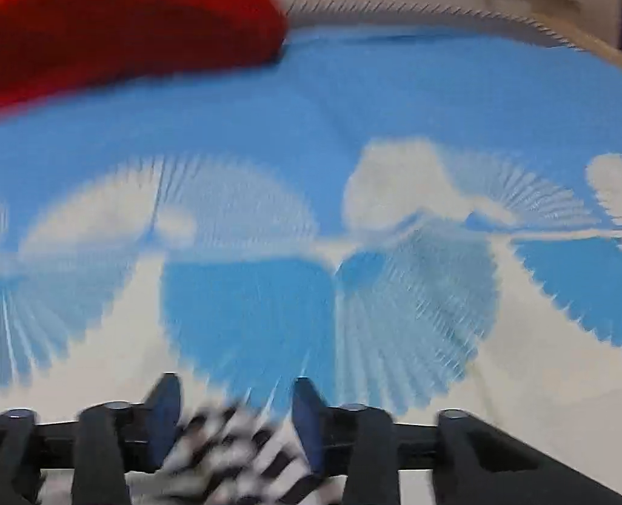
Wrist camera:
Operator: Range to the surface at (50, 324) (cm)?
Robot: about 28.8 cm
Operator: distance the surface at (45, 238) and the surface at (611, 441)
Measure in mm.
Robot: about 474 mm
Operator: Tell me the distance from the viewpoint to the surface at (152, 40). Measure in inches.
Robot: about 24.3 in
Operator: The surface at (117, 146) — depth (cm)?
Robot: about 49.4 cm
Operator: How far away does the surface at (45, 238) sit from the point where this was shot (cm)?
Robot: about 36.5 cm
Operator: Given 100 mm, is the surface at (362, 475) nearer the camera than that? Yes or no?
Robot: yes
